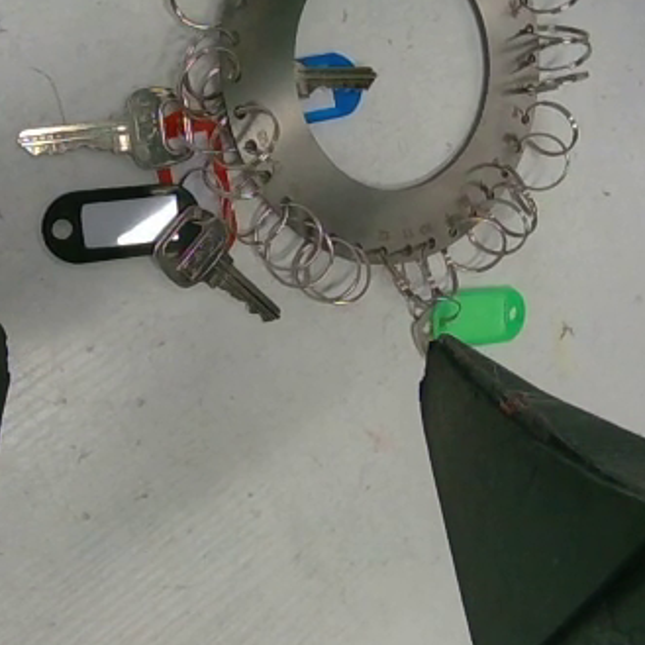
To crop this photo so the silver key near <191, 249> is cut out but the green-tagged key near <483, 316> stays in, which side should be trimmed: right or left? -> left
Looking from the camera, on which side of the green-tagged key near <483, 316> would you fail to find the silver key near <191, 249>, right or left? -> right
